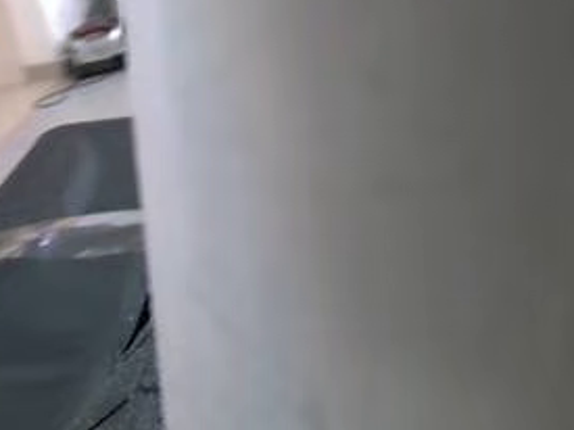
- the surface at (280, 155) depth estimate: 4.8 cm
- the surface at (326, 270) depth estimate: 5.0 cm
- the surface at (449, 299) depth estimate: 4.9 cm
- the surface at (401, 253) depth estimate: 4.8 cm
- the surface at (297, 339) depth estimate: 5.3 cm
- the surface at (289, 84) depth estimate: 4.7 cm
